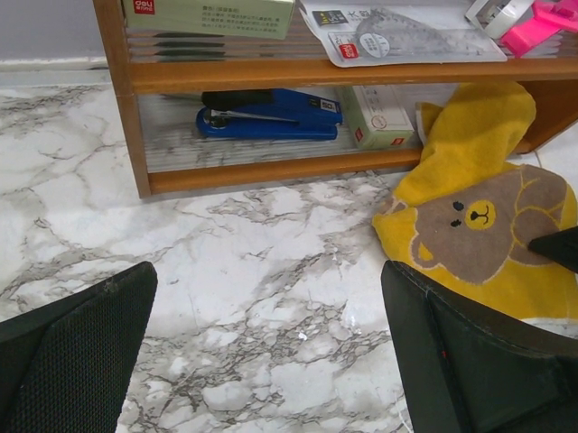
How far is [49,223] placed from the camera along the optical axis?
347 millimetres

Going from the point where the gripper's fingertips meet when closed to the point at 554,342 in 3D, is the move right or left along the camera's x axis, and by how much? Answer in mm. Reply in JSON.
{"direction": "right", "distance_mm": 58}

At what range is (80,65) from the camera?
16.80 inches

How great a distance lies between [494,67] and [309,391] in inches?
12.72

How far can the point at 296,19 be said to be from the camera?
0.289 m

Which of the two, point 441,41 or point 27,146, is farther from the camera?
point 27,146

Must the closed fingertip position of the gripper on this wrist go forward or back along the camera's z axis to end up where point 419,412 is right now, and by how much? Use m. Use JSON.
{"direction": "back", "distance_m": 0.037}

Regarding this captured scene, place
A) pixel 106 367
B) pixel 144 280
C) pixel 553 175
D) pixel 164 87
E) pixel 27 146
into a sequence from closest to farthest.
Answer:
pixel 106 367
pixel 144 280
pixel 164 87
pixel 27 146
pixel 553 175

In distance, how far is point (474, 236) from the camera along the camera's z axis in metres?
0.412

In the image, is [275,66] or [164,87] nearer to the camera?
[164,87]

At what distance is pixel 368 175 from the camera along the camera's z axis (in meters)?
0.453

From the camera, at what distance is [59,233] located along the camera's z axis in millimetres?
346

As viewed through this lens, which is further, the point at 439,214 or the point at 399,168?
the point at 399,168

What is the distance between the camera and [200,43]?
0.909ft

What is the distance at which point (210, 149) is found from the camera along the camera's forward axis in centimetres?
40.8

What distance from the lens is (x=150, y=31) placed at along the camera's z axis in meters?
0.268

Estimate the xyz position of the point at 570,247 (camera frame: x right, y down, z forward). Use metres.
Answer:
(0.295, 0.033, 0.407)

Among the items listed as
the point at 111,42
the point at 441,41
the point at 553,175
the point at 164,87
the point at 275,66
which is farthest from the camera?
the point at 553,175

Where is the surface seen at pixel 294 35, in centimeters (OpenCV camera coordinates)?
(0.4, -13.4, 28.9)

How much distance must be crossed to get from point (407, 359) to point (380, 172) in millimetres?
358

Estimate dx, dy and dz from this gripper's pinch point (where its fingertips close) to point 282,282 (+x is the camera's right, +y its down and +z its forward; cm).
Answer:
(0.1, 4.3, 22.7)

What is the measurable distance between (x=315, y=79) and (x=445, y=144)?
0.220 meters

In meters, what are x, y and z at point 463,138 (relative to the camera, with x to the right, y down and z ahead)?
(0.197, -0.088, 0.442)

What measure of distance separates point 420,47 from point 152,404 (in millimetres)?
359

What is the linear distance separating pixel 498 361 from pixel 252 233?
32.8cm

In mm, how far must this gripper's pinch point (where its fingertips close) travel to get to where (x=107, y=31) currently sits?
153

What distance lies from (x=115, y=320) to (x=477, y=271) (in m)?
0.391
